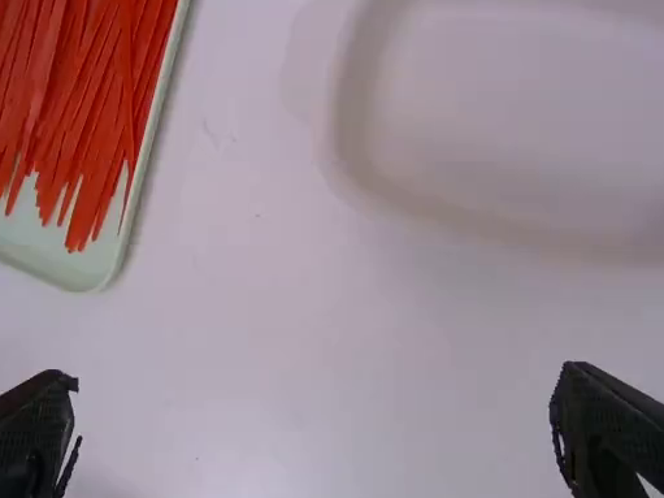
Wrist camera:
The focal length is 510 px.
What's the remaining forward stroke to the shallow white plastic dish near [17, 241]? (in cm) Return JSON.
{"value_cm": 23.8}
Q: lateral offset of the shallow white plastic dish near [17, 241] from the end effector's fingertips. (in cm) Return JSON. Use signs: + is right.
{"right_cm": -20.8}
